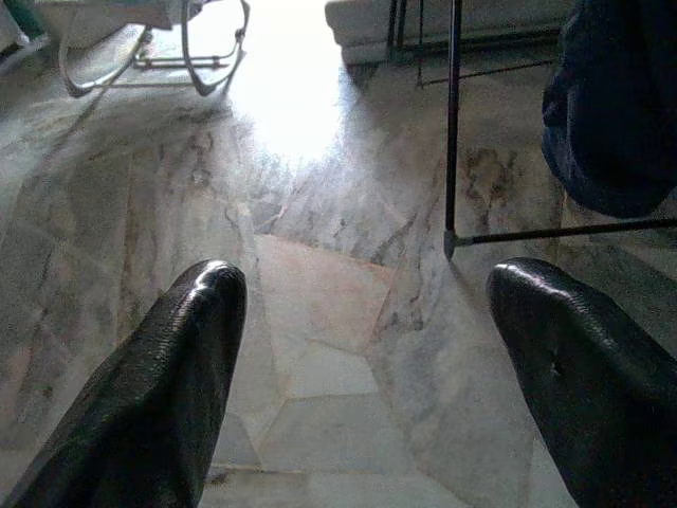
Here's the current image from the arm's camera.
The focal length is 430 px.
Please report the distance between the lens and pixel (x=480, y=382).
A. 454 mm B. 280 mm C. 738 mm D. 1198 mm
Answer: C.
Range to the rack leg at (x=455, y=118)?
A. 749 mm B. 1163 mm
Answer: A.
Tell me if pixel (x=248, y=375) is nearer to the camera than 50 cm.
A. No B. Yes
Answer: A.
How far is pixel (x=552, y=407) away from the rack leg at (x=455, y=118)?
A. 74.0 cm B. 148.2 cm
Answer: A.
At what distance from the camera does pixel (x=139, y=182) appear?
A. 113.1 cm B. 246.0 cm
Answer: A.
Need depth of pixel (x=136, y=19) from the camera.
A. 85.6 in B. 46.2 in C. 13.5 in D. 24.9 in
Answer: B.
